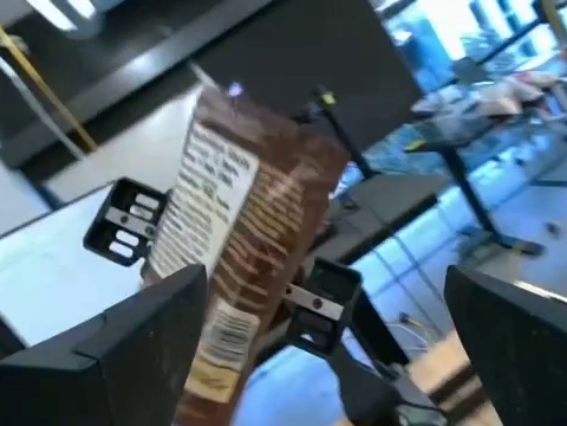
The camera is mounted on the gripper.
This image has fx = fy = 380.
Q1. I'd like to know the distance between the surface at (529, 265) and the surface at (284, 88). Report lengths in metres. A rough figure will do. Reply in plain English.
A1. Approximately 2.3 m.

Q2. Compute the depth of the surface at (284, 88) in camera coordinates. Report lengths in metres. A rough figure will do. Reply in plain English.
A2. The depth is 3.3 m.

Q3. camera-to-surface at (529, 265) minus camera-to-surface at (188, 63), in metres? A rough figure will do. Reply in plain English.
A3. Estimated -1.2 m.

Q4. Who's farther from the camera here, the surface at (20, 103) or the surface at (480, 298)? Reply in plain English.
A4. The surface at (20, 103) is farther.

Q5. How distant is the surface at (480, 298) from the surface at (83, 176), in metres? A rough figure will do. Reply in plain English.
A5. About 3.6 m, straight-line.

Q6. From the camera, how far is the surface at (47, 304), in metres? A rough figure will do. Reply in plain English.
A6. I'd say 2.3 m.

